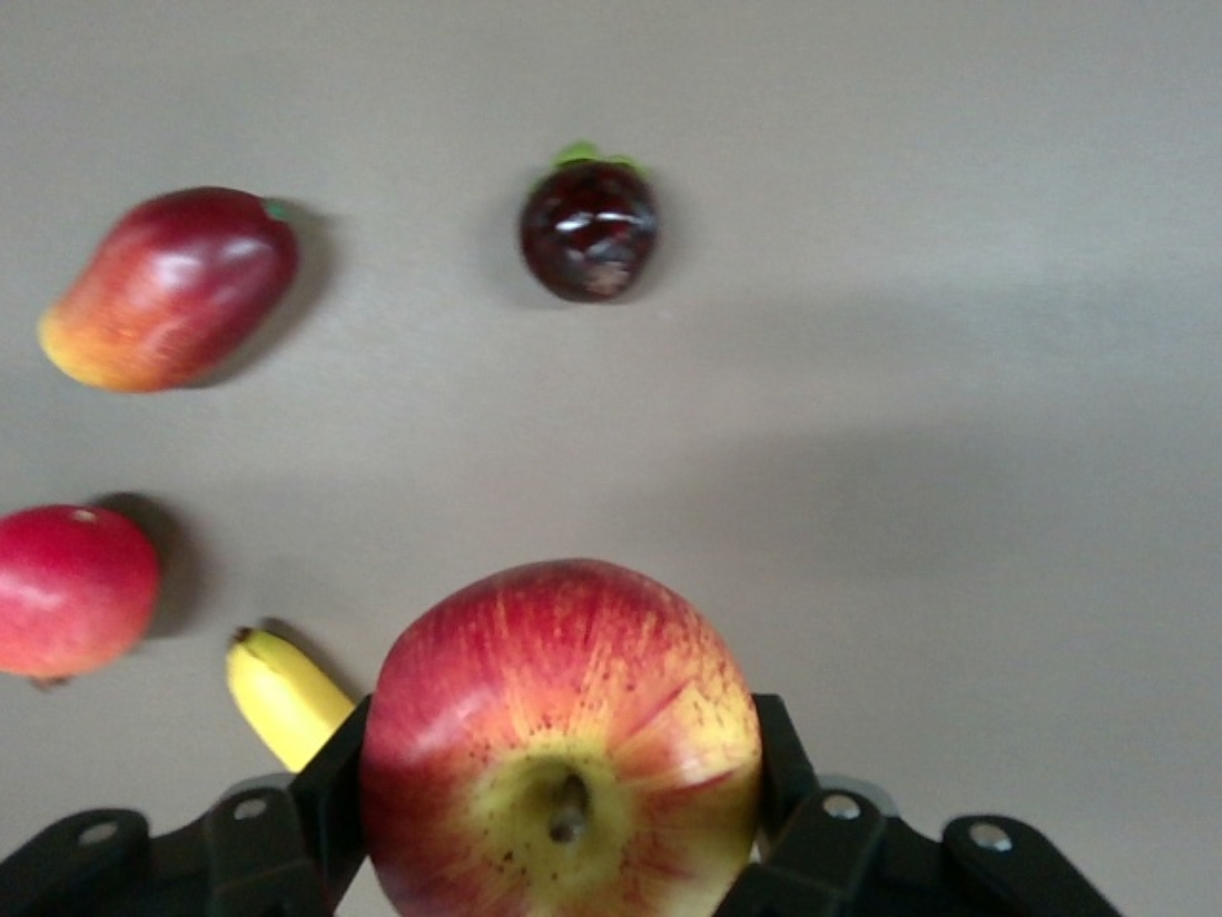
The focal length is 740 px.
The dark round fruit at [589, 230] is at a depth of 29.9 cm.
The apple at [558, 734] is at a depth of 11.3 cm.
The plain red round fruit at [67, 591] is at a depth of 31.7 cm.
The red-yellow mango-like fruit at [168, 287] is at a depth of 30.1 cm.
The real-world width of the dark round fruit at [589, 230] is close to 5.5 cm.
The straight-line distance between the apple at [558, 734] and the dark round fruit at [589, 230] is 23.1 cm.
